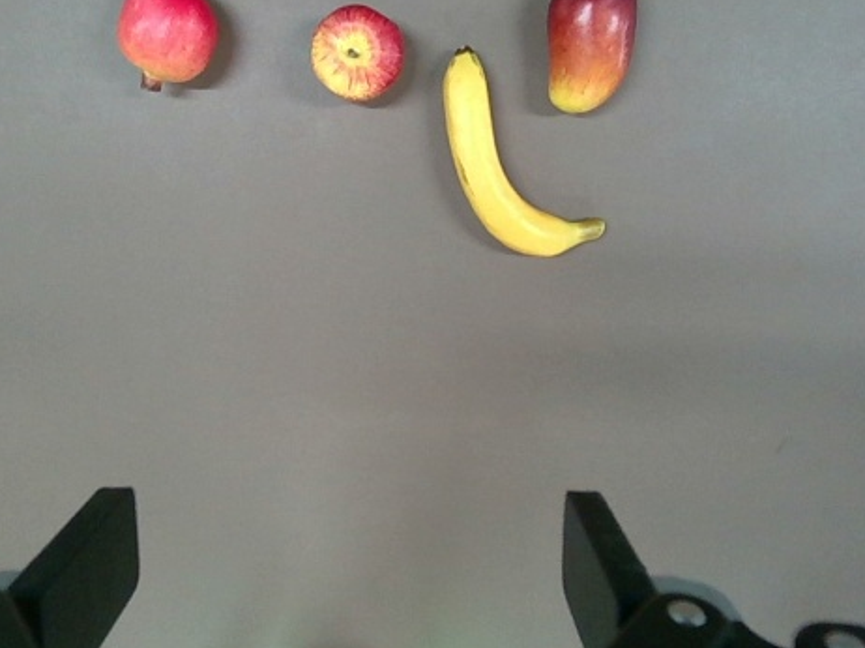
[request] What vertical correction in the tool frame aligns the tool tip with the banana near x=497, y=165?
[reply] Move 0.097 meters up.
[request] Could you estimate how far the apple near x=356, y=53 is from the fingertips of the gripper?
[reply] The gap is 0.440 meters.
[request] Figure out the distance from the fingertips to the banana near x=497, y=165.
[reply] Something like 0.450 meters.
